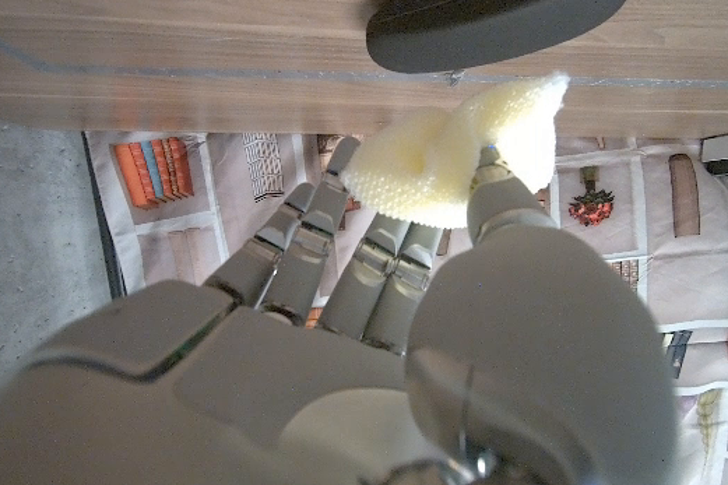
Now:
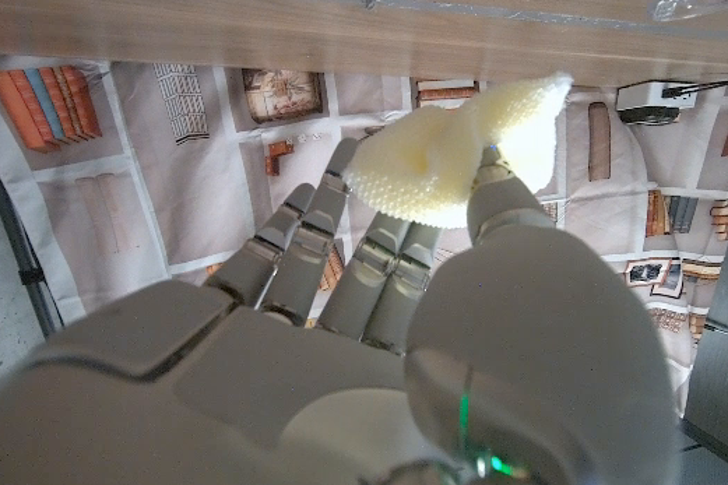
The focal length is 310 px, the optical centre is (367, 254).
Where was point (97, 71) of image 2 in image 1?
[195, 141]
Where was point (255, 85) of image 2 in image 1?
[327, 149]
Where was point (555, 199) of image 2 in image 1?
[635, 255]
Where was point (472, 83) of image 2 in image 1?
hidden
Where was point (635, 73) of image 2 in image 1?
[722, 124]
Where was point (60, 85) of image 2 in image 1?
[166, 153]
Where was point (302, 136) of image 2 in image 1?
hidden
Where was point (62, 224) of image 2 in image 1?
[152, 271]
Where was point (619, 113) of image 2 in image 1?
[706, 165]
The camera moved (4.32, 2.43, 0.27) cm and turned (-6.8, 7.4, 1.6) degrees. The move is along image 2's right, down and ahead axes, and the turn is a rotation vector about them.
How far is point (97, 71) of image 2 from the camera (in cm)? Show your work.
In image 1: (195, 141)
Lens distortion: small, but non-square pixels can throw off triangulation
Estimated depth: about 50.9 cm
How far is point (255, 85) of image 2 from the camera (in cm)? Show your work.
In image 1: (327, 149)
Lens distortion: small, but non-square pixels can throw off triangulation
Estimated depth: about 55.2 cm
